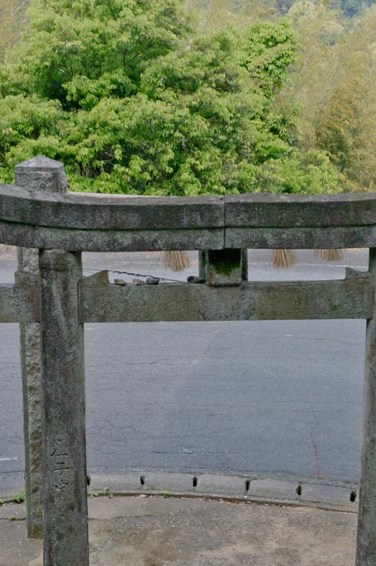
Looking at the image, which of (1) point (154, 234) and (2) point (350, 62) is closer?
(1) point (154, 234)

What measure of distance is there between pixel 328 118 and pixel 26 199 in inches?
749

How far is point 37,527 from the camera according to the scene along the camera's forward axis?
18.9 feet

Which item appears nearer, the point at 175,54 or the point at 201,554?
the point at 201,554

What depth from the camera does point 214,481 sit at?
258 inches

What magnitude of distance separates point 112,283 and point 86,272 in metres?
7.65

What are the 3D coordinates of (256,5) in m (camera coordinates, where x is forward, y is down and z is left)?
(24.74, -7.61, -1.88)

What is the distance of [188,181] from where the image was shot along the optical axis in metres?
15.6

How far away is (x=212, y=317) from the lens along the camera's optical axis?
14.5 ft

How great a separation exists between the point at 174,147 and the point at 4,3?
943cm

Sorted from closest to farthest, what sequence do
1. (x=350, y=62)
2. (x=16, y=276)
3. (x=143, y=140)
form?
(x=16, y=276), (x=143, y=140), (x=350, y=62)

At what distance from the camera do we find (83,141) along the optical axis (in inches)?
600

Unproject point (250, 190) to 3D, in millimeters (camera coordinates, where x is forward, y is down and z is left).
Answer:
(17266, -1773, -1216)

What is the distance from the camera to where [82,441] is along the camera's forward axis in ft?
14.9

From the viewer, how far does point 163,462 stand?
7.20 m

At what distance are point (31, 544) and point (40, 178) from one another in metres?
2.31

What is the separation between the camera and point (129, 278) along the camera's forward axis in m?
12.5

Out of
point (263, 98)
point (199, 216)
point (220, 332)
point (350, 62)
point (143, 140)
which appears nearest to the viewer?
point (199, 216)

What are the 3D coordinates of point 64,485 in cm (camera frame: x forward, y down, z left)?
(453, 102, 62)

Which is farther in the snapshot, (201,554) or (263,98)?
(263,98)

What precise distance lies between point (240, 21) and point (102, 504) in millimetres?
18101

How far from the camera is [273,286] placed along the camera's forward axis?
445 centimetres

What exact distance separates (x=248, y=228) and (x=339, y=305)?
632 mm
